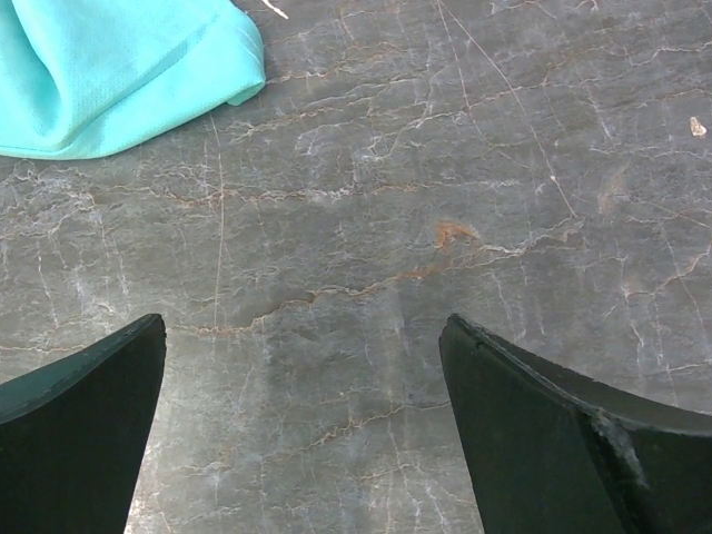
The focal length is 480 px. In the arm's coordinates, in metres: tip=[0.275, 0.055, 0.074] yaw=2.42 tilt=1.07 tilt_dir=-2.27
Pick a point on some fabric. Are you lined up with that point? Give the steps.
Fabric: at (26, 78)
Where the gripper would land if lowered straight down: (310, 333)
Gap right in the image: about -0.125 m
Gap up in the image: about 0.112 m
Image right, in the arm's axes = (cos(yaw), sin(yaw)) = (cos(2.42), sin(2.42)) = (-0.751, 0.661)
Image up, in the arm's axes = (-sin(yaw), cos(yaw)) = (-0.661, -0.751)
Move = gap right * image right + gap up * image up = -0.125 * (-0.751, 0.661) + 0.112 * (-0.661, -0.751) = (0.020, -0.167) m
New position = tip + move = (0.275, 0.055) + (0.020, -0.167) = (0.295, -0.112) m
Distance to move = sqrt(0.020^2 + (-0.167)^2) = 0.168 m
Lined up (within 0.02 m)? 0.168 >= 0.02, so no
